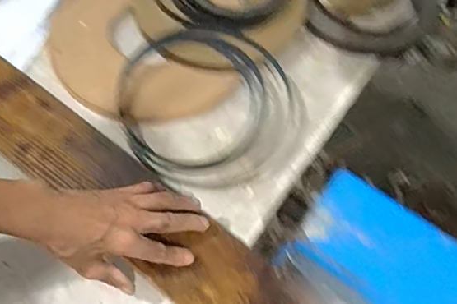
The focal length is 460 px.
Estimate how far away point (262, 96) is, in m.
0.613
